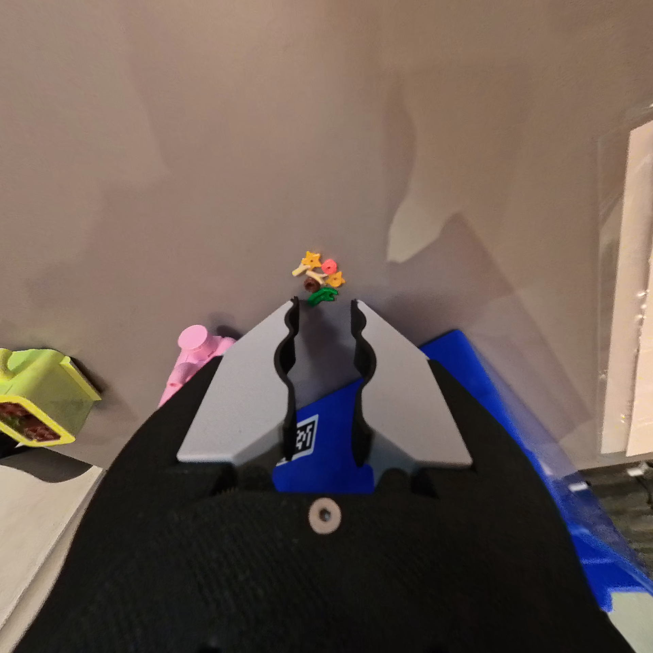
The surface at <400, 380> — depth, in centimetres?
~8.5 cm

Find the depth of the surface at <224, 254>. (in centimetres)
~14.1 cm

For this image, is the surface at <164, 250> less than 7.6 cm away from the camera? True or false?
false

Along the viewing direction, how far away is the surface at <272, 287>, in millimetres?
~152 mm

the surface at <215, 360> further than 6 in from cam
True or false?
false

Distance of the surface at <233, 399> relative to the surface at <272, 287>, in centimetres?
~8.6 cm

